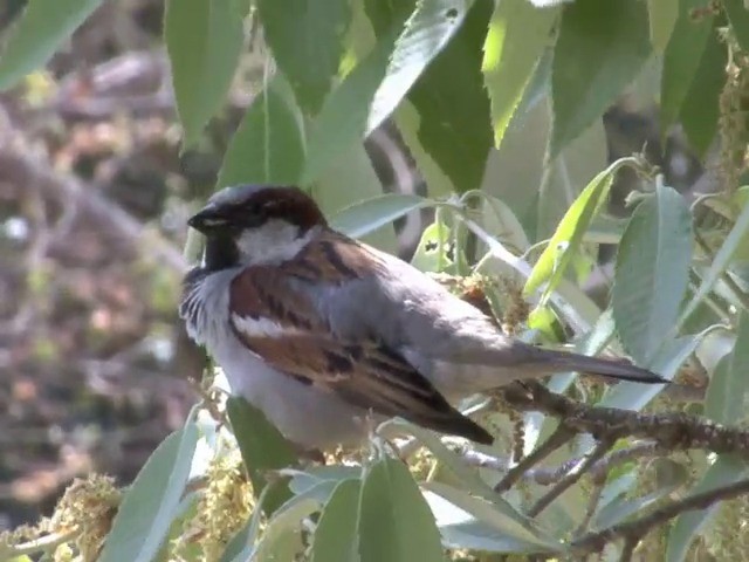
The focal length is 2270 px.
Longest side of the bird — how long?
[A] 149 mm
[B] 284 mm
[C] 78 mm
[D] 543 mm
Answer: A
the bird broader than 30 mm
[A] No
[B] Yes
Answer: B
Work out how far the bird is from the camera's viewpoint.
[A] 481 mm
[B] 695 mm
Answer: B
